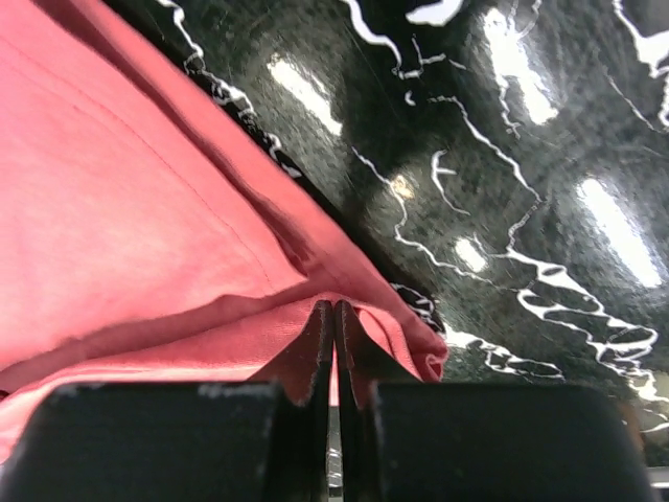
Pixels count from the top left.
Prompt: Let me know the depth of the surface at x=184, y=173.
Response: 13.6 centimetres

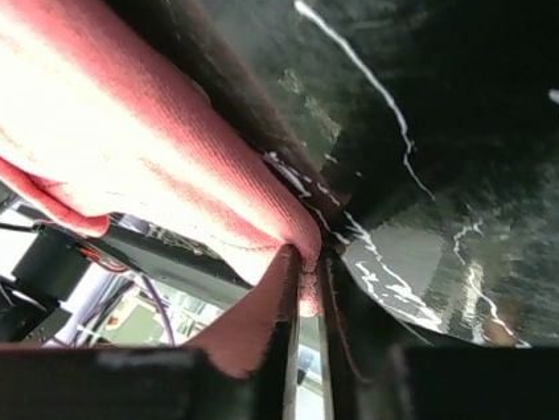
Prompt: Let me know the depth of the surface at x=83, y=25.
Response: 8.4 centimetres

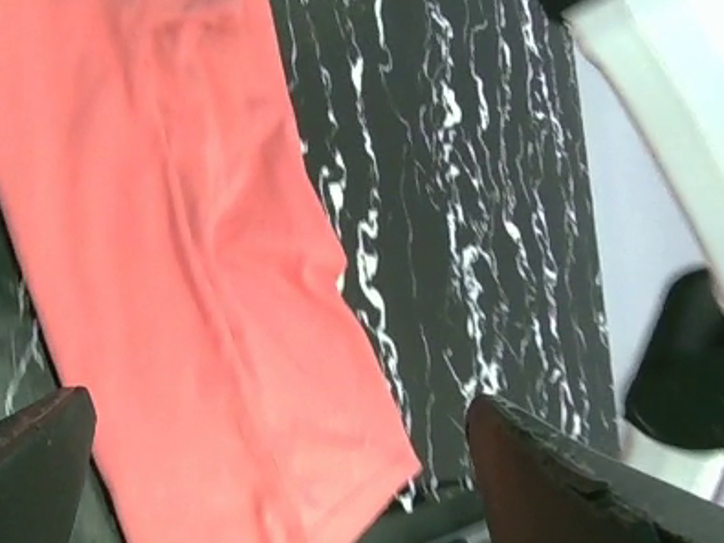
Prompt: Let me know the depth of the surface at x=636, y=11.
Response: 29.0 centimetres

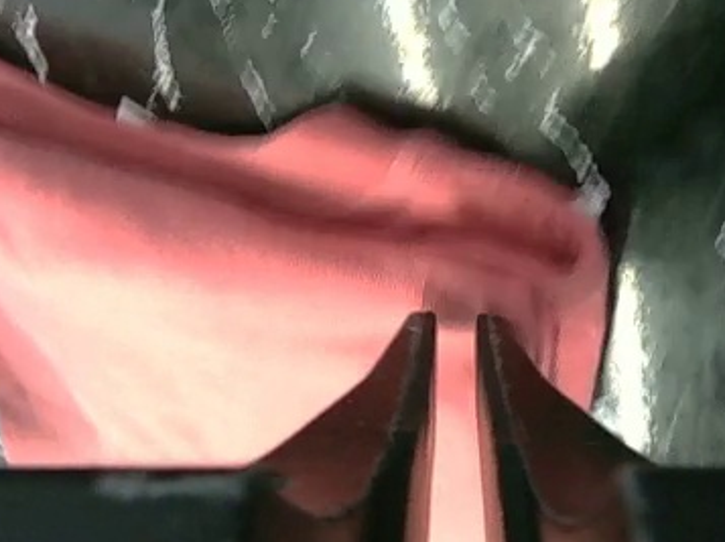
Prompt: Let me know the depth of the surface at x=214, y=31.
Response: 16.5 centimetres

